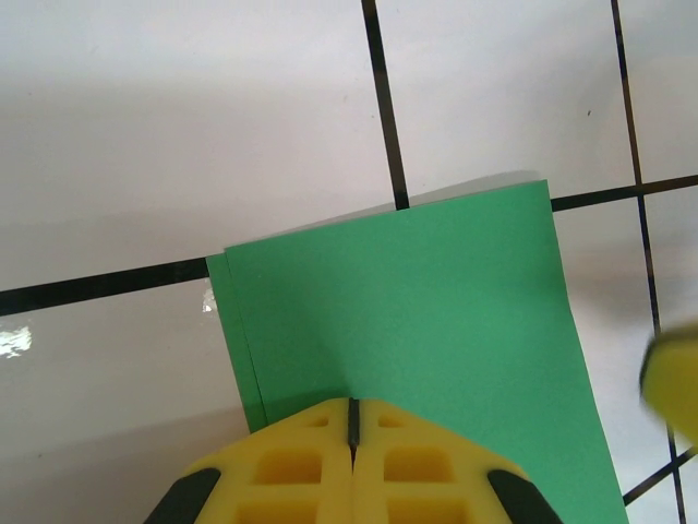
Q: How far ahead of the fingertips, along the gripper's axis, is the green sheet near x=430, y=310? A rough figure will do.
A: Approx. 2cm.
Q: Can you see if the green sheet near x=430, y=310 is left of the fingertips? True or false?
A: False
